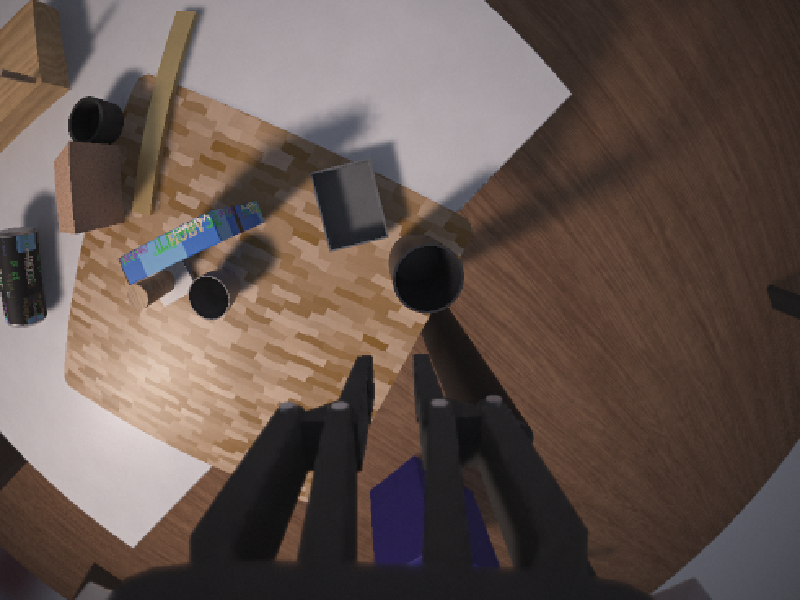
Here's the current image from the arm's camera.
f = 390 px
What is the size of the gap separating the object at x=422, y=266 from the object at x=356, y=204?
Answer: 1.0cm
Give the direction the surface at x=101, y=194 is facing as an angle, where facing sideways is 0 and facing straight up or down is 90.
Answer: 0°
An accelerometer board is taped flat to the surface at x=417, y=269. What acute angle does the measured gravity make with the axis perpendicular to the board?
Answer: 1°
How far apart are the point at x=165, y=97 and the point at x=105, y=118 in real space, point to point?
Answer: 7.2cm
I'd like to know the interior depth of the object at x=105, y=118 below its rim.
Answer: 3.8cm
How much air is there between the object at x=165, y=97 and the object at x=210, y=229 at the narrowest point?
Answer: 4.6cm
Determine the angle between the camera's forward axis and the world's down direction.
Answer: 18°
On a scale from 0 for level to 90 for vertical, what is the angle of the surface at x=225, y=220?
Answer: 90°
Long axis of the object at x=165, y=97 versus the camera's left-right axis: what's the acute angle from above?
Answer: 77°
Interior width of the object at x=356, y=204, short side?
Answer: 5.7cm
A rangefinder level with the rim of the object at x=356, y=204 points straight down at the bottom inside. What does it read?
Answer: 2.6cm
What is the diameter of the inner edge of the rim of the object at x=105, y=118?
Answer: 4.5cm
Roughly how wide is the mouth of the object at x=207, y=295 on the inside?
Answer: 4.4cm
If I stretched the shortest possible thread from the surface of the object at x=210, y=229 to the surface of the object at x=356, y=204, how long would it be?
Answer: 6.2cm
